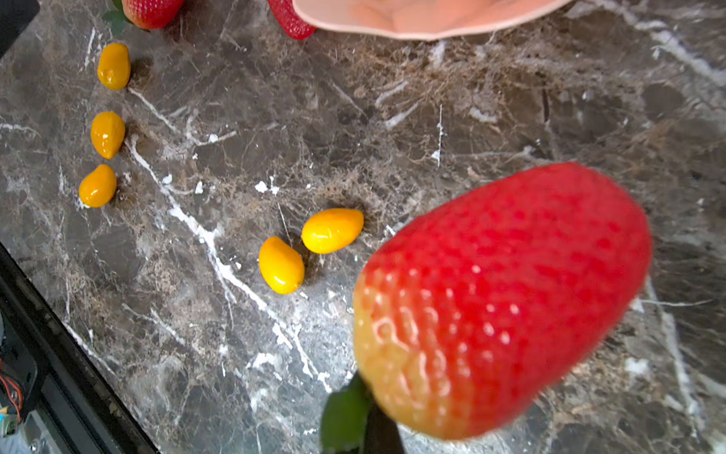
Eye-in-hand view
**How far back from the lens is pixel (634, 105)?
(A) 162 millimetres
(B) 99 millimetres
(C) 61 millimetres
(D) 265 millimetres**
A

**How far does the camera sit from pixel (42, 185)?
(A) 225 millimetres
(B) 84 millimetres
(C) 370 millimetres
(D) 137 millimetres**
C

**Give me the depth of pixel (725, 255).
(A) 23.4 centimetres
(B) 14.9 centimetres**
B

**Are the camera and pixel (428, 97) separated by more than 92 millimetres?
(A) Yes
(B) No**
A

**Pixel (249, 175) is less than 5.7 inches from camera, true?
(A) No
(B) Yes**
A

